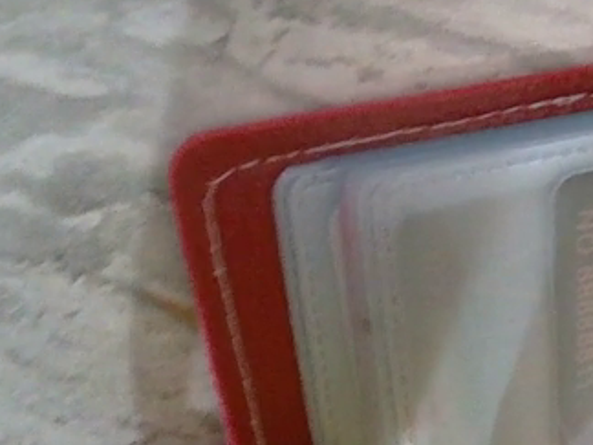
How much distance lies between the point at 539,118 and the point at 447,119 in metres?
0.012

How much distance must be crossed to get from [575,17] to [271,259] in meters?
0.046

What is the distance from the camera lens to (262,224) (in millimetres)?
82

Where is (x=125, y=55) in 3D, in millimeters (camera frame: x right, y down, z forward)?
(-17, -17, 76)

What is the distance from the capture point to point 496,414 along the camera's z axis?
0.088 meters

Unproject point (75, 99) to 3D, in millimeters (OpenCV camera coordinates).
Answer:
(-22, -12, 77)

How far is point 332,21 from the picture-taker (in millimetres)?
78

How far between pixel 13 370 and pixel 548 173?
64 mm

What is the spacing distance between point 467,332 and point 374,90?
0.030m

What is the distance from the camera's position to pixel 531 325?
0.084 m

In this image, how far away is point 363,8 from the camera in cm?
7.8

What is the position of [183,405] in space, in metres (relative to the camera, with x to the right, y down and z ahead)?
(-0.014, 0.023, 0.091)

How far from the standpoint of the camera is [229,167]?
3.17 inches

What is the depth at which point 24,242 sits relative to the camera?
0.081m

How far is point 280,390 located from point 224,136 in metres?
0.031

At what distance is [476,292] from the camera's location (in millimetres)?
82

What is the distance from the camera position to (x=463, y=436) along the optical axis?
88mm

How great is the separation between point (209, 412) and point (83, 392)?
0.015 meters
